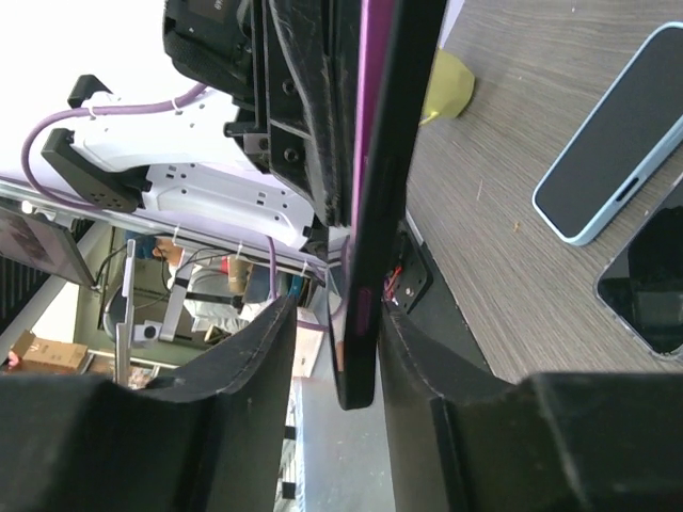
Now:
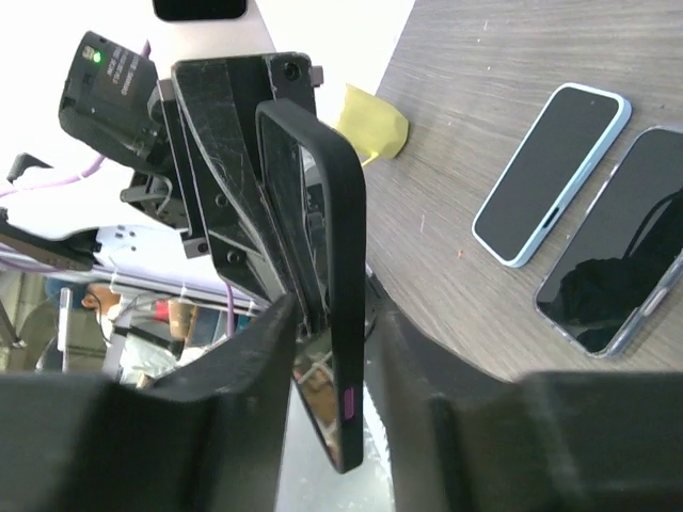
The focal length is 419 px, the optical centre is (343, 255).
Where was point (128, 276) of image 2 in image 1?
[189, 231]
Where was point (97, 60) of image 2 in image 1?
moved
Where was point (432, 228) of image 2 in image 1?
[490, 197]
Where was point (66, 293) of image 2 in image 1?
[132, 244]
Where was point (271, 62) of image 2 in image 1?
out of view
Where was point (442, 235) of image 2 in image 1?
[499, 204]
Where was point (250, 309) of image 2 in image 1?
[304, 270]
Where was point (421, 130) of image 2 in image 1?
[487, 87]
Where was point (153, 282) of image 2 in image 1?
[211, 237]
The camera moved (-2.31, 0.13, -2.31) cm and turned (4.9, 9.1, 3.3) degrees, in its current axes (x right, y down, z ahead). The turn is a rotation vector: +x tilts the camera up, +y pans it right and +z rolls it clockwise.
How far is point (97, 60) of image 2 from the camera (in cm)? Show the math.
Match in image 1: it moved, so can't triangulate
Estimated depth ≈ 23.7 cm
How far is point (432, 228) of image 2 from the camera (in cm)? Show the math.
Match in image 1: (490, 197)
Lens distortion: small
Without the rotation = (490, 197) rotated by (-4.9, -9.1, -3.3) degrees = (415, 229)
Shift in x = 415 − 432 = -17 px
Pixels from centre = 415 − 343 = 72 px
Depth = (focal length × move right − pixels from centre × move ahead) / shift = (419 × (-2.31) − 72 × (-2.31)) / (-17) = (-967.89 − (-166.32)) / (-17) = -801.57 / (-17) = 47.2 cm
